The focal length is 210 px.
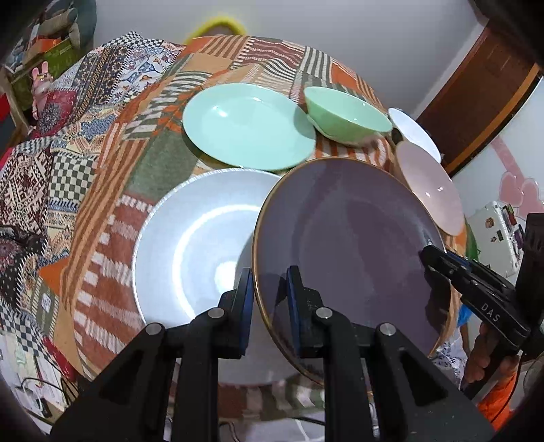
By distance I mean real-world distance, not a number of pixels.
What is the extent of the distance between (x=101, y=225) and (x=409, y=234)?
332 mm

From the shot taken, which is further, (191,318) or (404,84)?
(404,84)

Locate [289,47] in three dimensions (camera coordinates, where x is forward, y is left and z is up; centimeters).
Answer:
(52.8, -5.8, 58.5)

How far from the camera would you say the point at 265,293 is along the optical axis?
11.1 centimetres

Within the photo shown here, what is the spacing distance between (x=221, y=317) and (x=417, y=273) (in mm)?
173

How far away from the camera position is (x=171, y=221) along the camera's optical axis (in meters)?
0.168

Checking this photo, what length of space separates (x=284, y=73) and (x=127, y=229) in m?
0.483

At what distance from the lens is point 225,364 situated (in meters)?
0.135

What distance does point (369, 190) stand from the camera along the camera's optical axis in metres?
0.174

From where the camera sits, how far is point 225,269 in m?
0.175

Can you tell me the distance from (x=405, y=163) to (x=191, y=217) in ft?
0.998

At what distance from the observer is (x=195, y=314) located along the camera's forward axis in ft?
0.481

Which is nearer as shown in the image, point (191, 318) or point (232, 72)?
point (191, 318)

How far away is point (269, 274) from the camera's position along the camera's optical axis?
118mm

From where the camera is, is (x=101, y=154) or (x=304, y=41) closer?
(x=101, y=154)

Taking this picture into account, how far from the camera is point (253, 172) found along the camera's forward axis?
0.673 ft

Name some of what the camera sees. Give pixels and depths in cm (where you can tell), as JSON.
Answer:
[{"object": "brown door", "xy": [476, 102]}, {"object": "mint plate", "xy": [248, 126], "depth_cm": 26.5}, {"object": "purple plate", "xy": [347, 245], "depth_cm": 15.4}, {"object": "white plate", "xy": [197, 238], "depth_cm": 17.7}, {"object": "green bowl", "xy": [347, 114]}]

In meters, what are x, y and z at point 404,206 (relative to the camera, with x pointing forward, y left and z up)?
(0.176, -0.130, 0.013)
